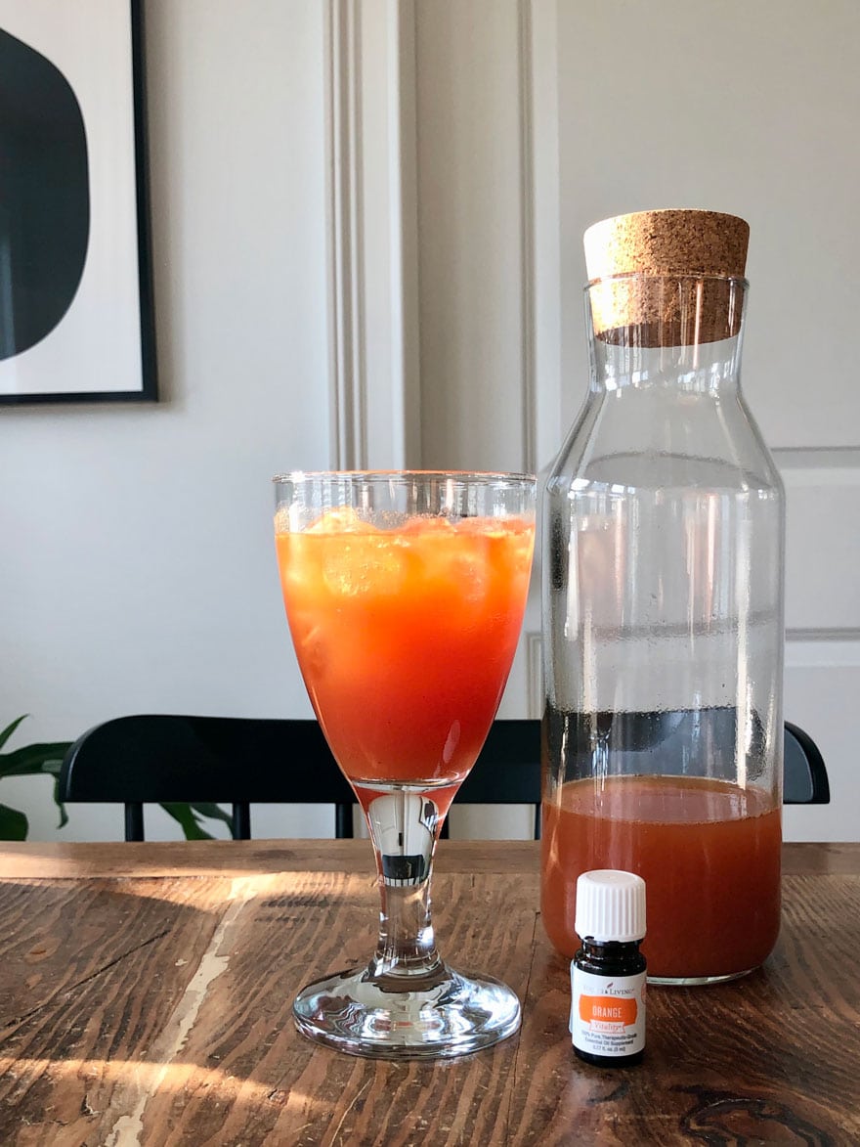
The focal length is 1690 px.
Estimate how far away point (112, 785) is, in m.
0.94
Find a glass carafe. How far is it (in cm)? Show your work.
Pixel: (667, 625)
Opposite edges: (662, 212), (673, 981)
Apparent span = √((673 - 662)² + (981 - 212)²) = 769 px
True span ≈ 27.4 cm
Depth = focal length · true span / apparent span = 1690 · 27.4 / 769 = 60.2 cm
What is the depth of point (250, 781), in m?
0.96
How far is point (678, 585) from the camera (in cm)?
59.6
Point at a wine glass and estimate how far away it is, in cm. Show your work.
Pixel: (408, 715)
Opposite edges: (403, 471), (408, 1054)
Apparent span = √((408 - 403)² + (1054 - 471)²) = 583 px
True span ≈ 19.6 cm
Depth = focal length · true span / apparent span = 1690 · 19.6 / 583 = 56.8 cm
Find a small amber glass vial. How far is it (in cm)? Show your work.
Pixel: (609, 969)
Opposite edges: (607, 1066), (609, 868)
Apparent span = √((609 - 607)² + (1066 - 868)²) = 198 px
True span ≈ 6.1 cm
Depth = focal length · true span / apparent span = 1690 · 6.1 / 198 = 52.1 cm
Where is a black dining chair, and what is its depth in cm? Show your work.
Pixel: (305, 767)
Opposite edges: (64, 767), (821, 772)
Apparent span = √((821 - 64)² + (772 - 767)²) = 757 px
True span ≈ 42.9 cm
Depth = focal length · true span / apparent span = 1690 · 42.9 / 757 = 95.8 cm
